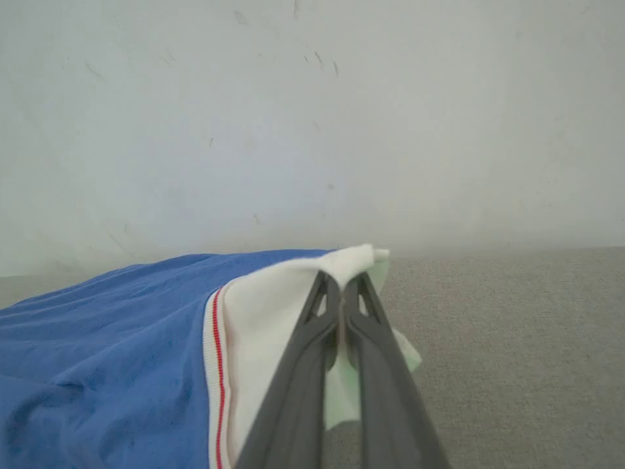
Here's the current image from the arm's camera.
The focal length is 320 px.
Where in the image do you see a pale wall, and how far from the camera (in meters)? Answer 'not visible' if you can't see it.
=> (346, 117), 0.400 m
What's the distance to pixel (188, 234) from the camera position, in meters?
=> 0.556
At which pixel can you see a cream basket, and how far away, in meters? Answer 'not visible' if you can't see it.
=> not visible
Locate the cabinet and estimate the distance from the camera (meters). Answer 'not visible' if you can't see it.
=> not visible
